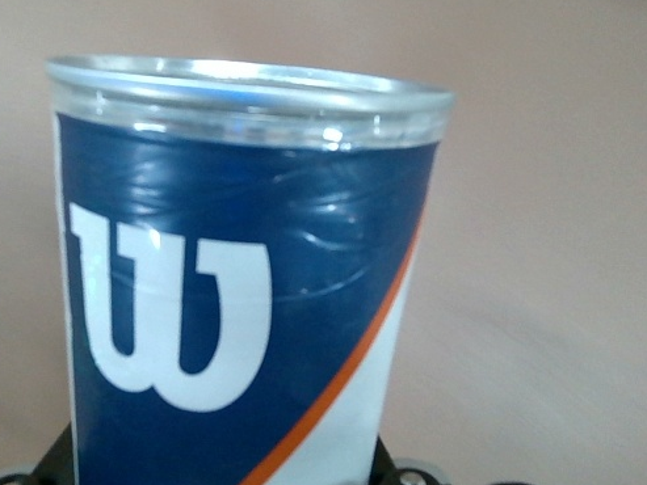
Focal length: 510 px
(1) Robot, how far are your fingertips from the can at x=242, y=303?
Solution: roughly 8.4 centimeters
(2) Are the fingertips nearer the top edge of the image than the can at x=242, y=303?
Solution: no
